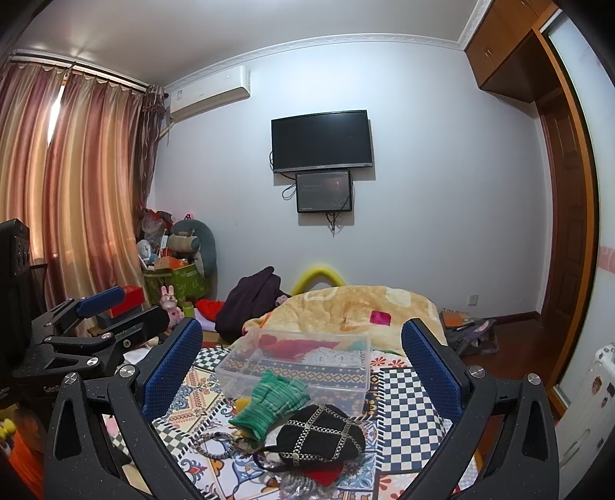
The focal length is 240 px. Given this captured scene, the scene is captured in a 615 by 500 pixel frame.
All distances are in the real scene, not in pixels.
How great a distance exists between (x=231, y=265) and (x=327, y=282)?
2.718 feet

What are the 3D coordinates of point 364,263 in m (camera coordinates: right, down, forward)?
(0.478, 0.063, 1.721)

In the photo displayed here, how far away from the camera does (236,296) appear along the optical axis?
1126 mm

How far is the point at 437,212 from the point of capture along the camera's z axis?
1516mm

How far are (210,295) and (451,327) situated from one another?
199.0cm

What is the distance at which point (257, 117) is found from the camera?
67.35 inches

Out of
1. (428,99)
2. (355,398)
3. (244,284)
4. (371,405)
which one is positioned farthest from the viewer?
(428,99)

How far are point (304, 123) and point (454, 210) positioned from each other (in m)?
1.29

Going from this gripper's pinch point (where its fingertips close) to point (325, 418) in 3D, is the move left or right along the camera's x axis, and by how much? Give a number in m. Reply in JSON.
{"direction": "right", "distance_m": 0.034}

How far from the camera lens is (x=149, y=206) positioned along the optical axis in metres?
2.04

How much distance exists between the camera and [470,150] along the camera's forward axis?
4.430ft

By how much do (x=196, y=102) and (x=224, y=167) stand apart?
0.72 metres

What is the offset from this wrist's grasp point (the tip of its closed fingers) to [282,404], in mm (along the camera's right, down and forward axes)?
(-25, 167, 148)

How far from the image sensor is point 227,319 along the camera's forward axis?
103.5cm

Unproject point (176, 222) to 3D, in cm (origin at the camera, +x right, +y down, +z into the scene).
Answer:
(-118.6, -31.6, 204.7)

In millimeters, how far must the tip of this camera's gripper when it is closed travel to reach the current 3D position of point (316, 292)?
967

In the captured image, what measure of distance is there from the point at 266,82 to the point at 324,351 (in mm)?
2065

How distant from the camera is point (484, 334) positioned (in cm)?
116.4

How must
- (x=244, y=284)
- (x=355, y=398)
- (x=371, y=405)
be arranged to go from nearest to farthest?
(x=355, y=398) < (x=371, y=405) < (x=244, y=284)

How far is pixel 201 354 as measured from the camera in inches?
20.70

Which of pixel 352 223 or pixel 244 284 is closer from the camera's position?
pixel 244 284

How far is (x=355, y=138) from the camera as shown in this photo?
59.36 inches

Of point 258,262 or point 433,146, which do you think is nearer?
point 433,146

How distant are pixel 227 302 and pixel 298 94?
5.362ft

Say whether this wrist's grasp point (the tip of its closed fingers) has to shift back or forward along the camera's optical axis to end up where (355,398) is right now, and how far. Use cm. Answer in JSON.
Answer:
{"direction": "forward", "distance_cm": 17.4}

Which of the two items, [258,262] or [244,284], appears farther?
[258,262]

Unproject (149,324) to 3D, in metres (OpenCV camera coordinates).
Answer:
(-0.097, 0.045, 0.127)
